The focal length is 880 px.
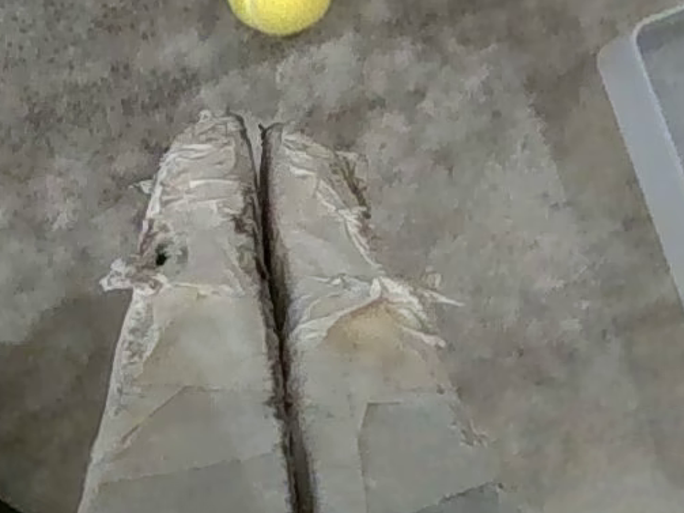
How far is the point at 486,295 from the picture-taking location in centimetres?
58.1

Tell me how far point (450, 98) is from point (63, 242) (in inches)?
10.34

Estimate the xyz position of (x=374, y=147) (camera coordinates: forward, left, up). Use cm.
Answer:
(55.9, -1.8, 6.9)

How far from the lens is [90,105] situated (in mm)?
536

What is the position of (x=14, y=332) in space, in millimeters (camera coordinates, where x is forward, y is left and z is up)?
(551, 216, -51)

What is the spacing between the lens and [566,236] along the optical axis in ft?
1.906

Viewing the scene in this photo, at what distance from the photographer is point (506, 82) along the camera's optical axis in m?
0.563

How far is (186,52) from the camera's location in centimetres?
53.8

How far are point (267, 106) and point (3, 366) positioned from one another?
243mm

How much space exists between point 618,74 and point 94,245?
1.096 feet

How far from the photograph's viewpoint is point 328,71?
1.804 ft

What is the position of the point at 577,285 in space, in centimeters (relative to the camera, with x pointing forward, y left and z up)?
(58.6, -14.3, -1.7)

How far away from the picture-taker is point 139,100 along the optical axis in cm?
53.9

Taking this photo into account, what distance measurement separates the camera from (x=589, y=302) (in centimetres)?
58.9

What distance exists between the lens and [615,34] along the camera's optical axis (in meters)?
0.567
